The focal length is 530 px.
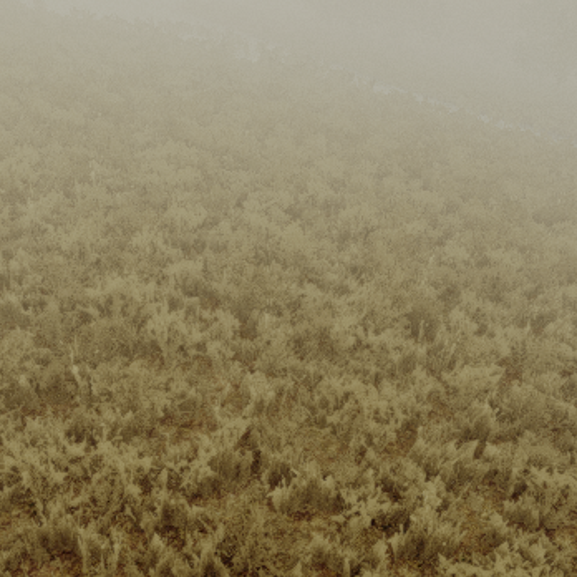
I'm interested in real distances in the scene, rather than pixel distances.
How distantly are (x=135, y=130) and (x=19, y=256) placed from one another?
625 centimetres

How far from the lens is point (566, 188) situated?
508 inches

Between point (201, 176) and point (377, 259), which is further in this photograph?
point (201, 176)

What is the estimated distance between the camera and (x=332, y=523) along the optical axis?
4.07 metres

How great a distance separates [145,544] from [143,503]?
0.30 metres

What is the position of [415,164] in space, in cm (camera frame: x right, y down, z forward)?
(297, -282, 1204)

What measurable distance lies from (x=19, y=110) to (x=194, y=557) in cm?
999

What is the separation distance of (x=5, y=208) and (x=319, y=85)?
15781 mm

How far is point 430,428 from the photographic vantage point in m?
5.15

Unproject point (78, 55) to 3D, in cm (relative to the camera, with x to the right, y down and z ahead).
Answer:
(-598, -676, 1653)

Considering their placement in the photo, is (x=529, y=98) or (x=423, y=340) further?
(x=529, y=98)

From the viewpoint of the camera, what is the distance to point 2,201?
7504 mm

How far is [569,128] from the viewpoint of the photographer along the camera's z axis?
24.1m

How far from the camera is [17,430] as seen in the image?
444 centimetres

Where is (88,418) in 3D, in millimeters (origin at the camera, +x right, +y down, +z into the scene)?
(-1531, 1027, 4309)

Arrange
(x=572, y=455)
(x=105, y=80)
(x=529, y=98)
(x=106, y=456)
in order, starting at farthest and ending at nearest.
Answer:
(x=529, y=98), (x=105, y=80), (x=572, y=455), (x=106, y=456)

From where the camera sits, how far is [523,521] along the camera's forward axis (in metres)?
4.27

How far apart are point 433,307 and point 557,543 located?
9.67ft

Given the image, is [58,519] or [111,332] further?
[111,332]

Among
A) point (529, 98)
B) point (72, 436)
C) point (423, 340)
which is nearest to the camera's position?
point (72, 436)

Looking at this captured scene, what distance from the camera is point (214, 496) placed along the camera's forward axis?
164 inches

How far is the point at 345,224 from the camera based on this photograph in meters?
8.52

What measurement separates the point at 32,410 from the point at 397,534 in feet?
10.5
